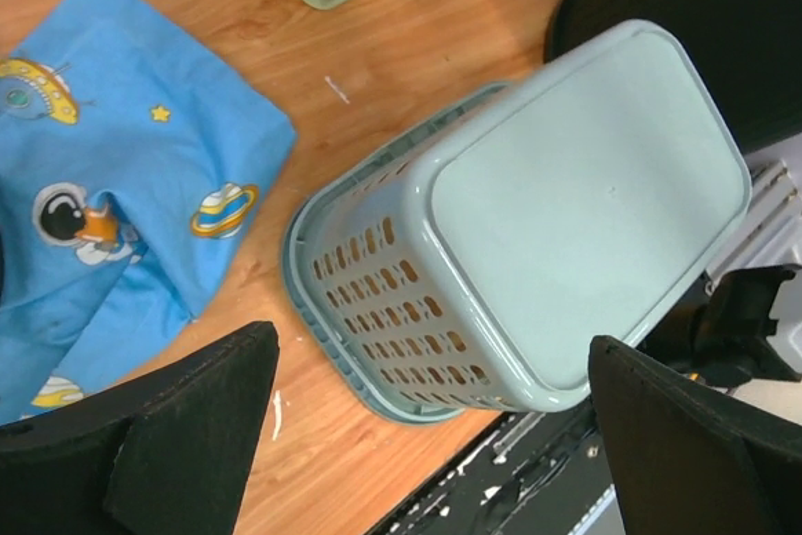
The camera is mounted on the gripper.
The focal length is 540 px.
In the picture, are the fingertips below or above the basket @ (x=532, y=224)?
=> In the picture, the fingertips are below the basket @ (x=532, y=224).
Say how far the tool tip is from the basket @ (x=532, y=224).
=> The gap between the jaw tips and the basket @ (x=532, y=224) is about 5.6 in.
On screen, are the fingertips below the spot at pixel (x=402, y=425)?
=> No.
